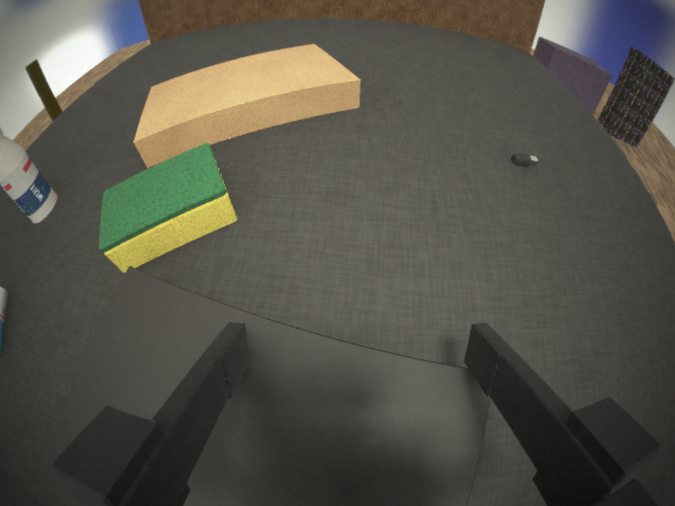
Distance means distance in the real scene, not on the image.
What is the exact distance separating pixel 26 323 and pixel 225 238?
0.22 m

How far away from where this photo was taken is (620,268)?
187 mm

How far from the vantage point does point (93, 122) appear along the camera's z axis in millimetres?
340

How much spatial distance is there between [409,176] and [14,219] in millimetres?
514

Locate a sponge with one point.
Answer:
(164,208)

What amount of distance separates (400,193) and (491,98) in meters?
0.27

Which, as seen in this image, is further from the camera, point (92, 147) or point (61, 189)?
point (92, 147)

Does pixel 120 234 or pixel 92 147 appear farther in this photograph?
pixel 92 147

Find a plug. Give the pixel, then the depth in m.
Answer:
(524, 159), 0.246 m

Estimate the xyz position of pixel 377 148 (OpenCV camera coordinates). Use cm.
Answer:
(3.7, -9.8, 26.1)

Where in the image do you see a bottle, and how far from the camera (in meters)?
(20,175), 0.175 meters

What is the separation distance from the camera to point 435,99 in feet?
1.06

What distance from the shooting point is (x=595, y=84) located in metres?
1.00

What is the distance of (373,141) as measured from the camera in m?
0.27

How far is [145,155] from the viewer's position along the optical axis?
0.24 meters

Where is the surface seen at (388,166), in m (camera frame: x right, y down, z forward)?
(0.045, -0.076, 0.247)

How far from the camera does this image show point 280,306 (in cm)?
17.6

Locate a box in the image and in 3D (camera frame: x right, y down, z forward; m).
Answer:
(242, 99), at (-0.093, -0.150, 0.250)

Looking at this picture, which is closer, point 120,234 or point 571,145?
point 120,234

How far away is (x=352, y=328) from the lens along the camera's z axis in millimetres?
169

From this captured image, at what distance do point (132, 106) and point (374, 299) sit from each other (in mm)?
471
